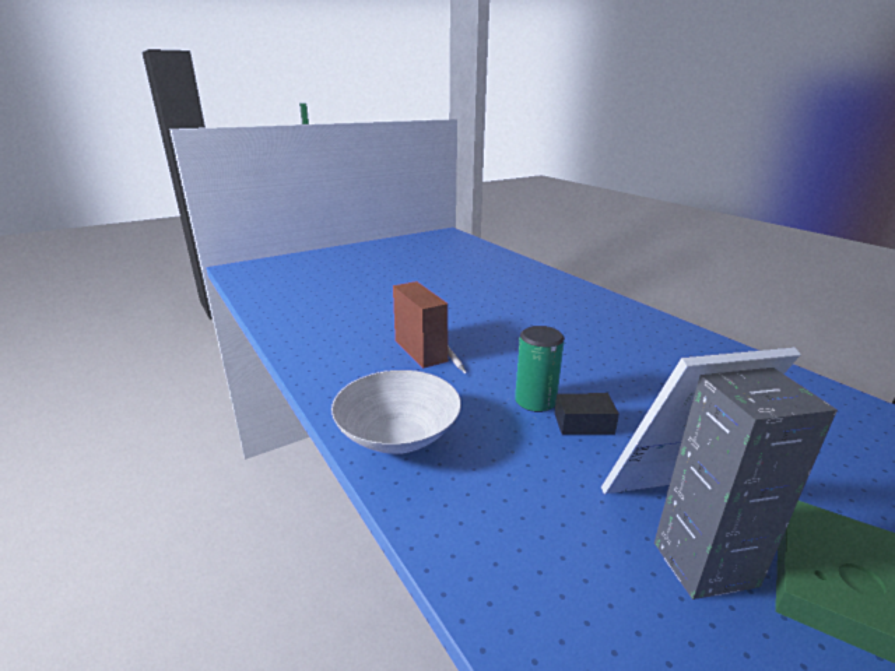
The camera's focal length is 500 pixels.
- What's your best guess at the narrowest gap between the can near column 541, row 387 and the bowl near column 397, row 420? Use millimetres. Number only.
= 110
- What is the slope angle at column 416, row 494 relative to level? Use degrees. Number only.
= 0
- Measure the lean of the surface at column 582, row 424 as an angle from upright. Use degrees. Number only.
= 0
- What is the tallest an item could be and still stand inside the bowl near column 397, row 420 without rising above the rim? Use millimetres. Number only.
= 56
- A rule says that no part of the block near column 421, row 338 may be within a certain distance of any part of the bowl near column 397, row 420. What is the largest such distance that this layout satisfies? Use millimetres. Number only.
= 108
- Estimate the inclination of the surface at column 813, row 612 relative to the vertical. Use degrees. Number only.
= 1
